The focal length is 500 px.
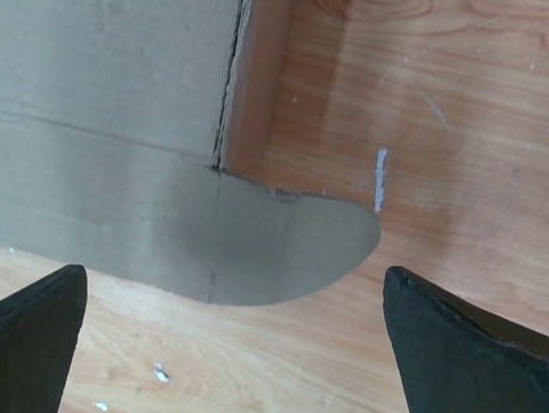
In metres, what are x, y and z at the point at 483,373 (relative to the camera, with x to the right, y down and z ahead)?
(0.038, 0.030, 0.093)

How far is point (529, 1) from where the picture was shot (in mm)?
186

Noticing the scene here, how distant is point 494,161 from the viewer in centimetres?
20.1

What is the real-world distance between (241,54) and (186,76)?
1.8 centimetres

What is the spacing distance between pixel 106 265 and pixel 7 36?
8.2cm

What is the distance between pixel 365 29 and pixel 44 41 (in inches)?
4.63

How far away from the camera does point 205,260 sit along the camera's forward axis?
0.525ft

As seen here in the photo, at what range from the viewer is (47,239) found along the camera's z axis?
0.17 metres

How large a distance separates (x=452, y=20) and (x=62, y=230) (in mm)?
162

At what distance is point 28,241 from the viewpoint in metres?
0.17

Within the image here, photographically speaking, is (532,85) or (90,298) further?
(90,298)

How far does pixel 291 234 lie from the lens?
15.0 cm

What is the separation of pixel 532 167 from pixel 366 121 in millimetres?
65

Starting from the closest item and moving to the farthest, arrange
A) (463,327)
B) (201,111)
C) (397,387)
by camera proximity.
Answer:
(463,327), (201,111), (397,387)

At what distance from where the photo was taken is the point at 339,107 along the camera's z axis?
20.6 cm

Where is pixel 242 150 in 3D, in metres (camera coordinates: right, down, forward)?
(-0.010, -0.018, 0.161)

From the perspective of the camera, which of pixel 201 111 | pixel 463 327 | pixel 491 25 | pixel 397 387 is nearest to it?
pixel 463 327

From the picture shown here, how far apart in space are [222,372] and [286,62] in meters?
0.15

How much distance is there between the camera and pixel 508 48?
0.626ft

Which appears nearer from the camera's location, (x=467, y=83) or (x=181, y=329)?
(x=467, y=83)

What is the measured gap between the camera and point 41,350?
11.5 centimetres

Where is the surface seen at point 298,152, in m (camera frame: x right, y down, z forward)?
(0.010, -0.022, 0.213)

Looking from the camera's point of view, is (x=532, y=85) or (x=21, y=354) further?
(x=532, y=85)
